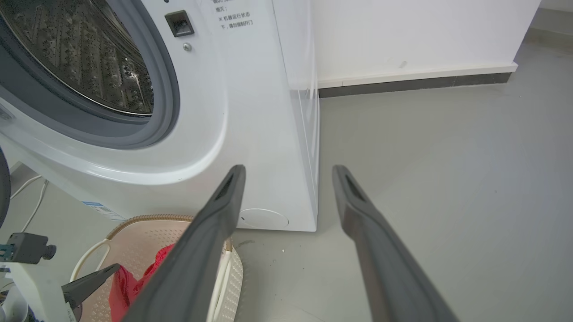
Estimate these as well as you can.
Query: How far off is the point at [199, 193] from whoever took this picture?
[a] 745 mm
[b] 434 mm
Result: b
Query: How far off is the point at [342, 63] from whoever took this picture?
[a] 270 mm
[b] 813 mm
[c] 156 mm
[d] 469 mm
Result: b
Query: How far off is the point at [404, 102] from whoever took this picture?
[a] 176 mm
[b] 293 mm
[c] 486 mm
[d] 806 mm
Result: d
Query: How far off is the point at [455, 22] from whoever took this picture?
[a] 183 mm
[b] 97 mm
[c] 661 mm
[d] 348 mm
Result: c
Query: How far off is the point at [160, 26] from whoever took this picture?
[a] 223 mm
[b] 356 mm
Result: a
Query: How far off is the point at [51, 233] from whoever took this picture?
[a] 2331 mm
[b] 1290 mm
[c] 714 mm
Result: c
